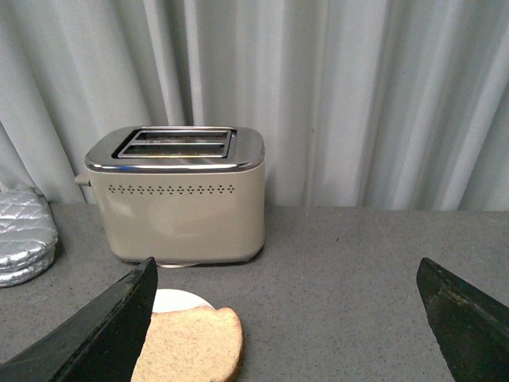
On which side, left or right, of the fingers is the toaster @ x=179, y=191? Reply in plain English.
For the toaster @ x=179, y=191, it's left.
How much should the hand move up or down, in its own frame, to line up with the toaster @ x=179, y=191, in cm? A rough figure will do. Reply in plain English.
The gripper should go 14 cm down.
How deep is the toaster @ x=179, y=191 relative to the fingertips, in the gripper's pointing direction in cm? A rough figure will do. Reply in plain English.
About 29 cm along the axis.
